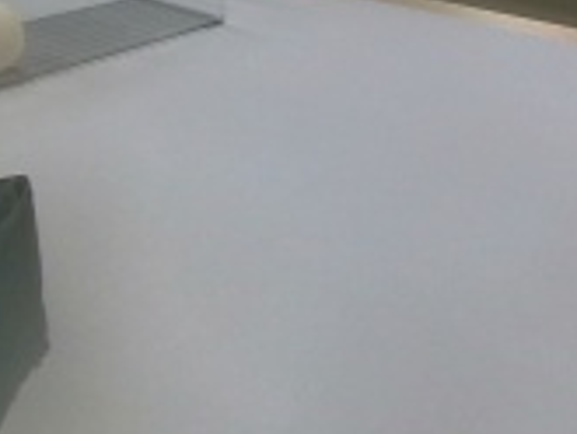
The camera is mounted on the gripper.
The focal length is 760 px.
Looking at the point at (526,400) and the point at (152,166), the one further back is the point at (152,166).
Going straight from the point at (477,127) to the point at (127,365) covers 20.6 centimetres.
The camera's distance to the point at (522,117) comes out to 36.3 centimetres.
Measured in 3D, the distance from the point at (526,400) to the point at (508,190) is 11.6 centimetres.
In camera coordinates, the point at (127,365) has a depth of 22.3 centimetres.
